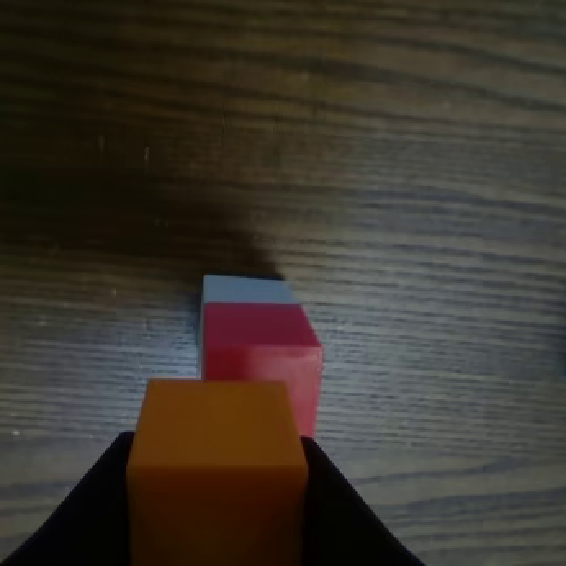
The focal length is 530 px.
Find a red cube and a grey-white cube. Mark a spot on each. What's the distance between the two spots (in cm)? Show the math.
Red cube: at (260, 359), depth ~ 11.6 cm
Grey-white cube: at (246, 288), depth ~ 15.4 cm
Difference across the image ~ 1.4 cm
Depth difference = 15.4 - 11.6 = 3.8 cm
Distance = sqrt(difference across the image**2 + depth difference**2) = sqrt(1.4**2 + 3.8**2) = 4.0 cm
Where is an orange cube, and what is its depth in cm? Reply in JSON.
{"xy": [216, 465], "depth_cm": 7.9}
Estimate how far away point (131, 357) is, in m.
0.17
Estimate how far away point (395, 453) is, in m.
0.18
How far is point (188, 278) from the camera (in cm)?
16.4
